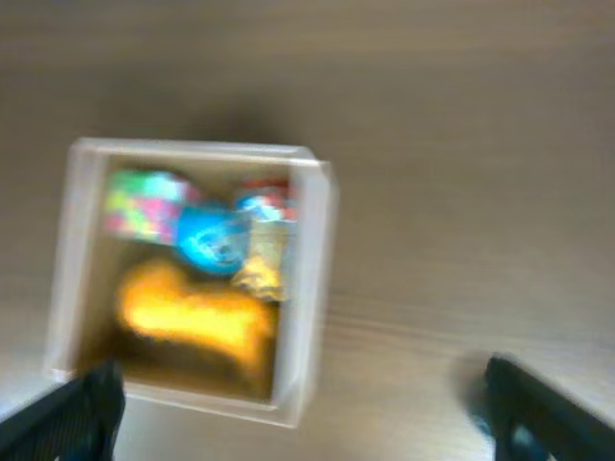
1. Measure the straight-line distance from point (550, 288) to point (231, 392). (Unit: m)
About 0.278 m apart.
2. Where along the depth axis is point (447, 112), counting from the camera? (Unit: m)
The camera is 0.384 m from point (447, 112).
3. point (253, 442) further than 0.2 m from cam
yes
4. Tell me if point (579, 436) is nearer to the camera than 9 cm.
yes
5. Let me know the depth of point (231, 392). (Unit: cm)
That's 31.8 cm.
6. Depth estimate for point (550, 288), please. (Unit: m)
Roughly 0.357 m.
